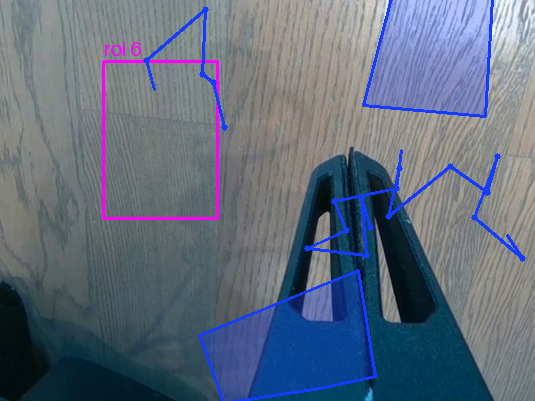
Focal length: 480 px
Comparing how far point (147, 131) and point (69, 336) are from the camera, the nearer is point (147, 131).
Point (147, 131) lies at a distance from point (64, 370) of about 24.5 centimetres.
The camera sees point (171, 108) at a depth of 42.4 centimetres.
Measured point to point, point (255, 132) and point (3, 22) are 22.7 centimetres apart.
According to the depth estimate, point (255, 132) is 42.4 centimetres from the camera.
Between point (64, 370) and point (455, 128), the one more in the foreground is point (455, 128).
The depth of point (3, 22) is 40.8 centimetres.
